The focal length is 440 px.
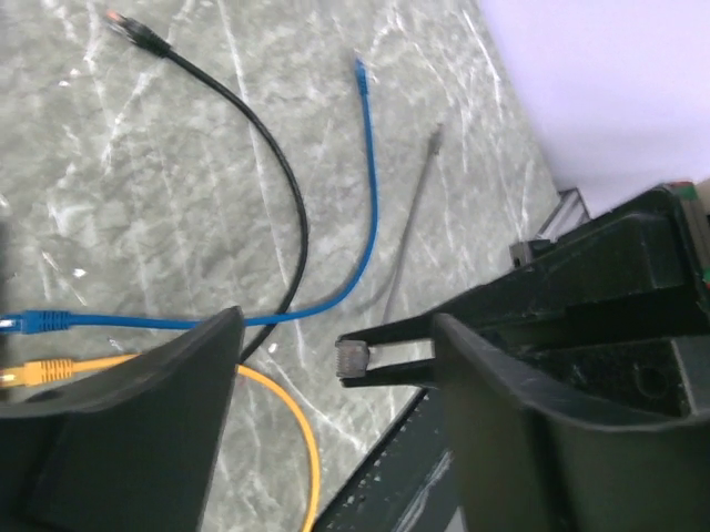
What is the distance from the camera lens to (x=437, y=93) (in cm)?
50.7

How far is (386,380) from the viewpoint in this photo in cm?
16.8

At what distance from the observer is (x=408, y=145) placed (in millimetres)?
466

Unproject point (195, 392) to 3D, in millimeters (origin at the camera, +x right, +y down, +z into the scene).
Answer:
(-38, 30, 105)

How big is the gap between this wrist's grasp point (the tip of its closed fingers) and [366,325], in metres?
0.255

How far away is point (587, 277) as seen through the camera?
124mm

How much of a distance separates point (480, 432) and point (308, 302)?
0.924 feet

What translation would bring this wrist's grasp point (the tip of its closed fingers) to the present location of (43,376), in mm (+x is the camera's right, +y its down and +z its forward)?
(-165, 42, 88)

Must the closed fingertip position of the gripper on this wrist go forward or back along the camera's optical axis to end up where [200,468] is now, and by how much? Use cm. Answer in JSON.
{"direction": "back", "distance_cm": 4.0}

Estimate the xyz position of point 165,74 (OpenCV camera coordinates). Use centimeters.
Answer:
(-13.7, -14.1, 31.3)

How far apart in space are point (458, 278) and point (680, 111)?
0.377m

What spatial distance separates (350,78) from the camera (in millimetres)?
425

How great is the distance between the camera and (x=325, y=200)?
389mm

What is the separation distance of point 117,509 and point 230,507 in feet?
0.881

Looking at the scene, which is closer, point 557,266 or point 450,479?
point 557,266

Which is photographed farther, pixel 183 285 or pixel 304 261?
pixel 304 261

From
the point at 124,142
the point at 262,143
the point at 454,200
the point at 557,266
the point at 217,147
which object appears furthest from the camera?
the point at 454,200

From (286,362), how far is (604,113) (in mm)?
569

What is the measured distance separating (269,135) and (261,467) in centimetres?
26.0

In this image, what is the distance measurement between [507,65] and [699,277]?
1.990 ft

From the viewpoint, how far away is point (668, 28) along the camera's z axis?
51.5 centimetres

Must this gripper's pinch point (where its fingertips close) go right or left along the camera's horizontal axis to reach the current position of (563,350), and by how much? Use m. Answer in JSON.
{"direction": "right", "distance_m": 0.070}

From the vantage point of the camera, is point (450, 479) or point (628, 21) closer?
point (450, 479)

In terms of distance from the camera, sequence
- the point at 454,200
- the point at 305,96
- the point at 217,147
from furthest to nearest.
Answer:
the point at 454,200, the point at 305,96, the point at 217,147

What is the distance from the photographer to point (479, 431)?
0.092 meters

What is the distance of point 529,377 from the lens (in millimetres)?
90

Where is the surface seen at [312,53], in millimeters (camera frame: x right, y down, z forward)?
(-38, -199, 399)
